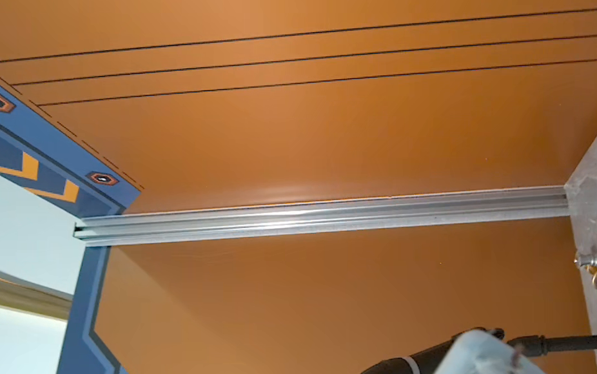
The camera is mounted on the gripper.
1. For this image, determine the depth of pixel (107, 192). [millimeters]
roughly 852mm
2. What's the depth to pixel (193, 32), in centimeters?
roughly 49.6cm
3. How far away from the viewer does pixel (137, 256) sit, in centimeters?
roughly 93.2cm
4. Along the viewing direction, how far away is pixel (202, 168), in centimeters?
roughly 74.5cm
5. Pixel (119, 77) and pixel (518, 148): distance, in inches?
roughly 21.2in
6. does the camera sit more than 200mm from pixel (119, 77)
yes
